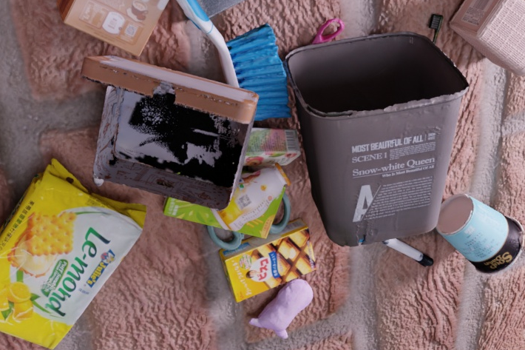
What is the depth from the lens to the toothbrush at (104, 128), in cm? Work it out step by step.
Edges: (113, 86), (99, 186)
Real size across the line of sight ≈ 12.8 cm
Apparent size = sqrt((113 - 99)^2 + (186 - 86)^2) = 101 px
Focal length ≈ 680 px
Depth = focal length * real size / apparent size = 680 * 12.8 / 101 = 86.2 cm
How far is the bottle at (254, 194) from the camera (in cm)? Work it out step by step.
Edges: (280, 167), (222, 227)
Real size across the line of sight ≈ 11.3 cm
Apparent size = sqrt((280 - 222)^2 + (227 - 167)^2) = 83 px
Depth = focal length * real size / apparent size = 680 * 11.3 / 83 = 92.6 cm
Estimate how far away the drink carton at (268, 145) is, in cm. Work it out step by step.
Edges: (246, 147), (300, 147)
Real size across the line of sight ≈ 7.4 cm
Apparent size = 300 - 246 = 54 px
Depth = focal length * real size / apparent size = 680 * 7.4 / 54 = 93.2 cm
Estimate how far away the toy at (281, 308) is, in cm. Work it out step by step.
Edges: (305, 280), (258, 327)
Real size across the line of sight ≈ 10.7 cm
Apparent size = sqrt((305 - 258)^2 + (327 - 280)^2) = 66 px
Depth = focal length * real size / apparent size = 680 * 10.7 / 66 = 110.2 cm
